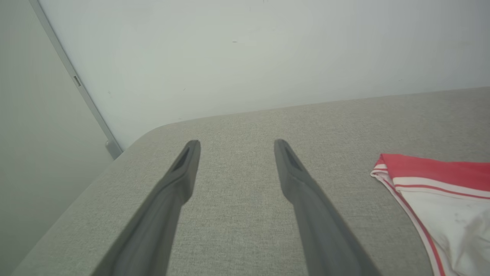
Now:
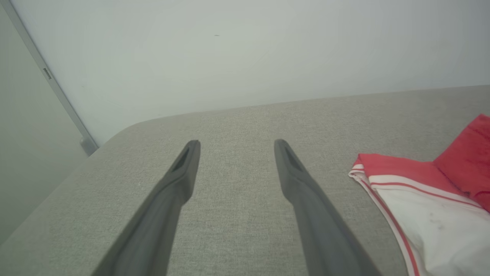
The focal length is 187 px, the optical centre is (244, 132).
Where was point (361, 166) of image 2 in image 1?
[384, 166]
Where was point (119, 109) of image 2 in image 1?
[142, 113]
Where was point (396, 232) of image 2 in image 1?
[419, 229]
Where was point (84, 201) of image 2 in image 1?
[116, 198]
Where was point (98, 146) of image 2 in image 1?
[122, 150]
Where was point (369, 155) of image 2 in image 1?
[392, 155]
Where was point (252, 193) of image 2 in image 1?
[275, 191]
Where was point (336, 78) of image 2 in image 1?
[354, 80]
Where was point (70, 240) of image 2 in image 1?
[106, 232]
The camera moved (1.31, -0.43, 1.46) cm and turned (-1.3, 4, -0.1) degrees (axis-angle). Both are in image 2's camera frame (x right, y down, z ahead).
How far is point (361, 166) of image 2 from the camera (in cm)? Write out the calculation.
In image 1: (384, 166)
Lens distortion: small
Corrected for the turn = (384, 166) rotated by (1.3, -4, 0.1) degrees = (364, 160)
Disparity in y = 160 - 166 = -6 px, too small to triangulate
Estimated depth ≈ 22.9 cm
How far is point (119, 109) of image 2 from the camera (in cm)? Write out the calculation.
In image 1: (142, 113)
Lens distortion: small
Corrected for the turn = (142, 113) rotated by (1.3, -4, 0.1) degrees = (124, 108)
Disparity in x = 124 - 119 = 5 px, too small to triangulate
Estimated depth ≈ 69.8 cm
